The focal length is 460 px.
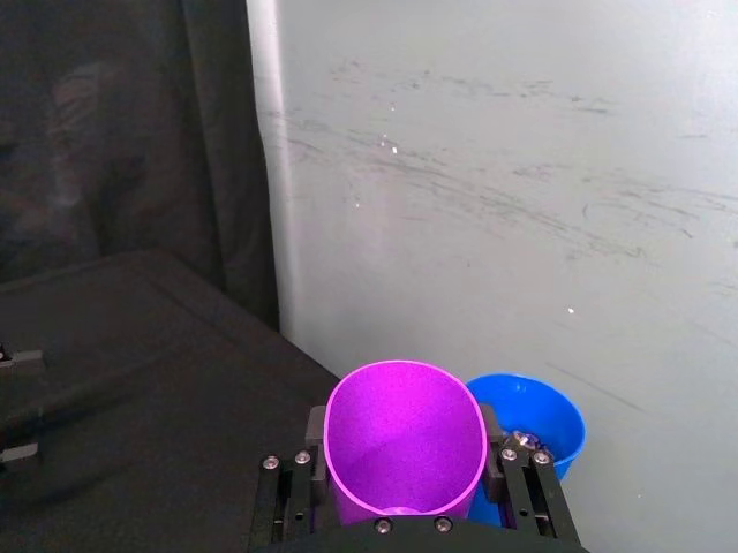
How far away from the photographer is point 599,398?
1.917 feet

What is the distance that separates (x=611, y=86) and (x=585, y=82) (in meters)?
0.028

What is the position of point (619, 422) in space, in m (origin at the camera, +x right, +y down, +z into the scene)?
(0.320, 0.185, 0.573)

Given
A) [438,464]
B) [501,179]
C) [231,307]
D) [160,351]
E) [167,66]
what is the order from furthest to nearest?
[167,66] → [231,307] → [501,179] → [160,351] → [438,464]

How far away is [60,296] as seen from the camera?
64.9 centimetres

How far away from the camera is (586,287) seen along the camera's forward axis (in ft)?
1.801

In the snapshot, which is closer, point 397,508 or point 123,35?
point 397,508

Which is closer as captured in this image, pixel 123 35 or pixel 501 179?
pixel 501 179

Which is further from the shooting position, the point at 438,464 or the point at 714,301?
the point at 714,301

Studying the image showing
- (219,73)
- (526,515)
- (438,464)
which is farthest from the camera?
(219,73)

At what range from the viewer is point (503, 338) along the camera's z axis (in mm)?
669

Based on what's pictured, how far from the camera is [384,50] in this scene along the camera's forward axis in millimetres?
665

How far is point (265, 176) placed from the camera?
906 millimetres

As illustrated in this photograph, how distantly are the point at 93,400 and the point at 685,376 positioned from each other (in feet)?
2.088

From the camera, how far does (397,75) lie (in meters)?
0.664

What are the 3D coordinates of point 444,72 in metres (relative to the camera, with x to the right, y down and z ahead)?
(0.102, -0.273, 0.601)

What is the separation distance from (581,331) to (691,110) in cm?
27.3

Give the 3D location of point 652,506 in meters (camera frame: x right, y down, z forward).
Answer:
(0.364, 0.295, 0.577)

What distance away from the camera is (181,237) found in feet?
2.710

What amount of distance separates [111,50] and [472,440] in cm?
76.4

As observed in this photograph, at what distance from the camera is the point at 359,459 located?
0.171 metres

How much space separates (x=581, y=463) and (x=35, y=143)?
91.7 centimetres

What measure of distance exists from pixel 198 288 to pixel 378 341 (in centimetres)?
37.7
